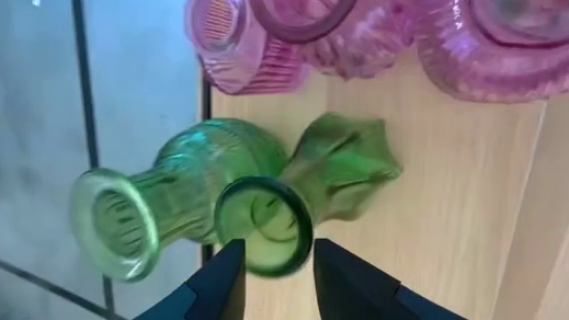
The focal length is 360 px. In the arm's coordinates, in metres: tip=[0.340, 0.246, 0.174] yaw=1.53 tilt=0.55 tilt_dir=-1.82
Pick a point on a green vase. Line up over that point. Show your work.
Green vase: at (144, 209)
Where the gripper would land: (368, 181)
Error right in the image: about -0.061 m
Error up in the image: about 0.004 m
Image right, in the arm's axes = (cos(yaw), sin(yaw)) = (cos(1.53), sin(1.53)) = (0.041, 0.999)
Image up, in the arm's axes = (-sin(yaw), cos(yaw)) = (-0.999, 0.041)
Move = error right * image right + error up * image up = -0.061 * (0.041, 0.999) + 0.004 * (-0.999, 0.041) = (-0.006, -0.061) m
Target = tip + move = (0.340, 0.246) + (-0.006, -0.061) = (0.334, 0.185) m
Length of the move = sqrt((-0.006)^2 + (-0.061)^2) = 0.061 m
Lined up before moving (within 0.02 m)? 0.061 >= 0.02, so no
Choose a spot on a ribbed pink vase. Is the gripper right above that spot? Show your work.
Ribbed pink vase: at (503, 54)
Where the gripper would land: (368, 181)
Error right in the image: about 0.052 m
Error up in the image: about 0.057 m
Image right, in the arm's axes = (cos(yaw), sin(yaw)) = (cos(1.53), sin(1.53)) = (0.041, 0.999)
Image up, in the arm's axes = (-sin(yaw), cos(yaw)) = (-0.999, 0.041)
Move = error right * image right + error up * image up = 0.052 * (0.041, 0.999) + 0.057 * (-0.999, 0.041) = (-0.055, 0.054) m
Target = tip + move = (0.340, 0.246) + (-0.055, 0.054) = (0.285, 0.300) m
Length of the move = sqrt((-0.055)^2 + 0.054^2) = 0.077 m
Lined up (within 0.02 m)? 0.077 >= 0.02, so no
